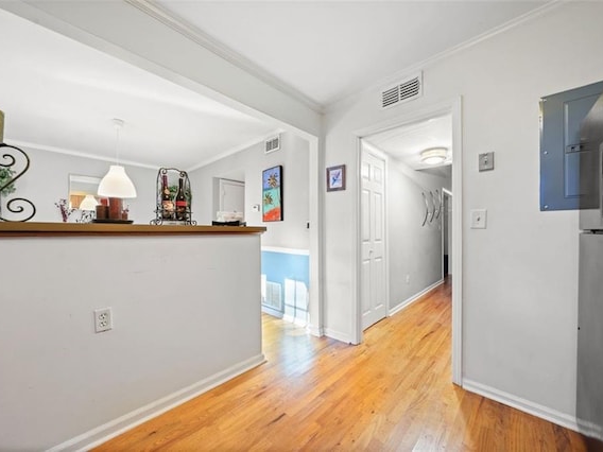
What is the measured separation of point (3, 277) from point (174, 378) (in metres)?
1.02

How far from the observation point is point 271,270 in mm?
3392

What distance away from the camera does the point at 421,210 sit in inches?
171

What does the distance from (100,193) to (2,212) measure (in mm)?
2761

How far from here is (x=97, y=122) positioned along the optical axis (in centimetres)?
294

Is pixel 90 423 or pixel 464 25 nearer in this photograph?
pixel 90 423

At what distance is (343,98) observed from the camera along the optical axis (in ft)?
8.14

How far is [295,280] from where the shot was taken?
3062 millimetres

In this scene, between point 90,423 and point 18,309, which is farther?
point 90,423

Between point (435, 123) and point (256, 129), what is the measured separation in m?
2.00

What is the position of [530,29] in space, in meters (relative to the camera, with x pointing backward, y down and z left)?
(-1.57, -1.16, -1.35)

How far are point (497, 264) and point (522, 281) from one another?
150 millimetres

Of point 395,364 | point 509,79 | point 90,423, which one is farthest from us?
point 395,364

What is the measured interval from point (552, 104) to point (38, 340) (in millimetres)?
2868

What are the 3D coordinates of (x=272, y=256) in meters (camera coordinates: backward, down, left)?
(-3.37, 0.40, 0.40)

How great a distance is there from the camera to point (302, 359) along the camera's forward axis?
7.07 ft

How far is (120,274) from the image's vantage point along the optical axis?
53.3 inches

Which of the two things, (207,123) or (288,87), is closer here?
(288,87)

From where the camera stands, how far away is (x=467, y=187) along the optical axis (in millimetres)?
1760

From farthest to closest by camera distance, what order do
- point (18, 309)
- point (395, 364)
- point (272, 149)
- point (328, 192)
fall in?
point (272, 149) > point (328, 192) > point (395, 364) > point (18, 309)

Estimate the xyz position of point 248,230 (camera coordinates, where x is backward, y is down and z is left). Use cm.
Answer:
(-198, 4, 41)

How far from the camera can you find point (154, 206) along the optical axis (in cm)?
502

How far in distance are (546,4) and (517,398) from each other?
2290 mm
